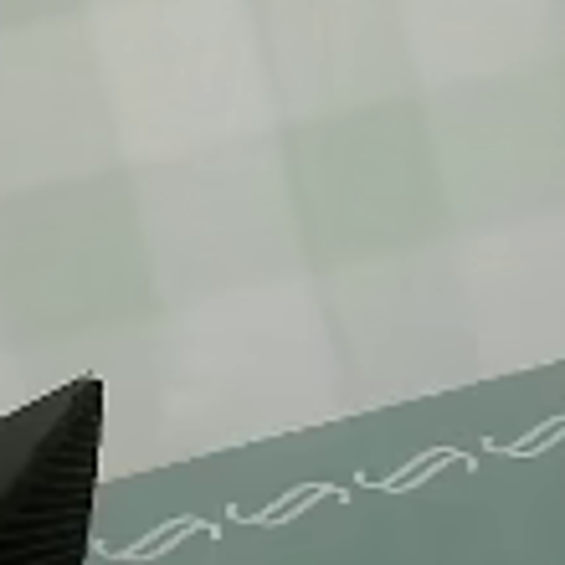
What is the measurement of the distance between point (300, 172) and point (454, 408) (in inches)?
2.90

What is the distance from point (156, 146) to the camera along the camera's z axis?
31.1cm

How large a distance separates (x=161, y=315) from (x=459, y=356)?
78 millimetres

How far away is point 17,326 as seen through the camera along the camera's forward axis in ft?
1.03

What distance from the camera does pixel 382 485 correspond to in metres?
0.32

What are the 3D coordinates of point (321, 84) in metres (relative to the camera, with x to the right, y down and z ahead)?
(0.010, -0.050, 0.311)

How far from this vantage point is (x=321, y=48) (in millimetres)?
310

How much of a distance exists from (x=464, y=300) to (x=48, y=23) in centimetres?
12.6

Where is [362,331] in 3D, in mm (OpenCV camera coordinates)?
(21, 13, 319)

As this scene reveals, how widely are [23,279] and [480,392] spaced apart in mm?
120

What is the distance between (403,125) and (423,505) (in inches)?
3.92

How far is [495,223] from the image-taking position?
1.041ft

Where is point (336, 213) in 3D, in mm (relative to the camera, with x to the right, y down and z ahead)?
(14, -18, 315)

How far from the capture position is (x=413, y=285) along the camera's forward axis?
31.8 centimetres

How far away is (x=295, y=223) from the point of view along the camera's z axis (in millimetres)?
315

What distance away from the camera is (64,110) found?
309 millimetres

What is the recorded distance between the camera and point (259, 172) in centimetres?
31.3

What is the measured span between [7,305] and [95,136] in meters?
0.05
